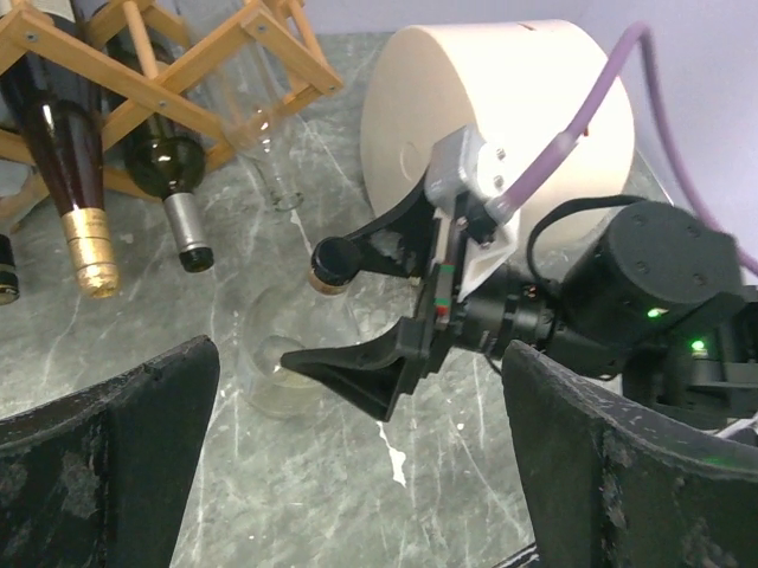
Of the green wine bottle @ (162, 150) and the wine rack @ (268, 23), the one with less distance to the fingertips is the wine rack.
